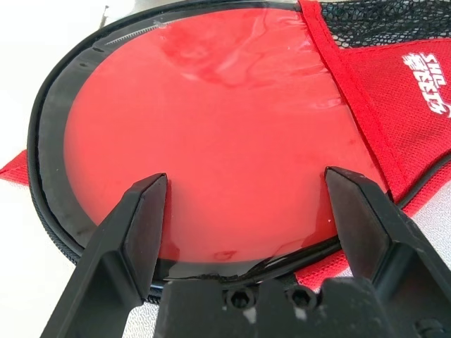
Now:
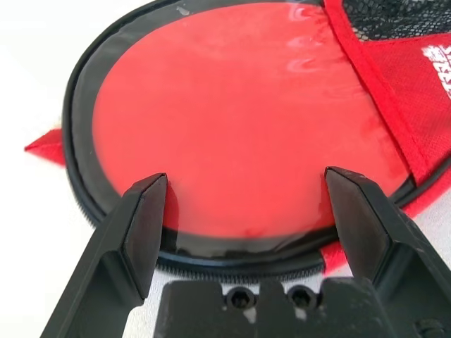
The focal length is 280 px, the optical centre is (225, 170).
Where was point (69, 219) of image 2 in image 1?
[42, 246]
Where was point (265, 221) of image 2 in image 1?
[241, 245]
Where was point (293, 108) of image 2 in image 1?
[271, 123]
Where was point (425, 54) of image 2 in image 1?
[405, 62]
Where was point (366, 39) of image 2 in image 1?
[347, 46]
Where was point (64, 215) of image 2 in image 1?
[37, 242]
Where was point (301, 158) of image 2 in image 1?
[278, 176]
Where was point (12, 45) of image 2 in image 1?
out of view
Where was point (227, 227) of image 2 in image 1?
[203, 251]
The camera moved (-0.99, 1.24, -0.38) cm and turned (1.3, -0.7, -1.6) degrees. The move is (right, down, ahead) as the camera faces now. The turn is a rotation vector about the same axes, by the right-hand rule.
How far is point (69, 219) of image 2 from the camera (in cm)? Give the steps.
Match in image 1: (42, 246)
Lens distortion: small
With the camera's turn undone = (42, 246) rotated by (-1.3, 0.7, 1.6) degrees = (44, 247)
Parallax in y = 247 − 219 = 28 px
Pixels from centre = 247 − 170 = 77 px
Depth = (focal length × move down − pixels from centre × move ahead) / parallax = (280 × 1.24 − 77 × (-0.38)) / 28 = (347.2 − (-29.26)) / 28 = 376.46 / 28 = 13.4 cm
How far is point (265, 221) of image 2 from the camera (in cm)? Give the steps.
Match in image 1: (241, 245)
Lens distortion: small
With the camera's turn undone = (241, 245) rotated by (-1.3, 0.7, 1.6) degrees = (242, 252)
Parallax in y = 252 − 221 = 31 px
Pixels from centre = 252 − 170 = 82 px
Depth = (focal length × move down − pixels from centre × move ahead) / parallax = (280 × 1.24 − 82 × (-0.38)) / 31 = (347.2 − (-31.16)) / 31 = 378.36 / 31 = 12.2 cm
